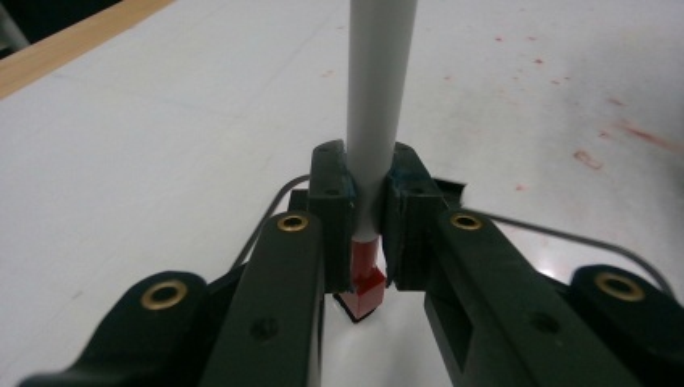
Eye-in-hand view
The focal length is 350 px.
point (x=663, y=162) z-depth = 18.2 centimeters
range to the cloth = cloth not found
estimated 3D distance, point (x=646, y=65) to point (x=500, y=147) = 15.5 centimeters
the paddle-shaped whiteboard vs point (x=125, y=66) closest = no paddle-shaped whiteboard visible
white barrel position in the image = (x=379, y=121)
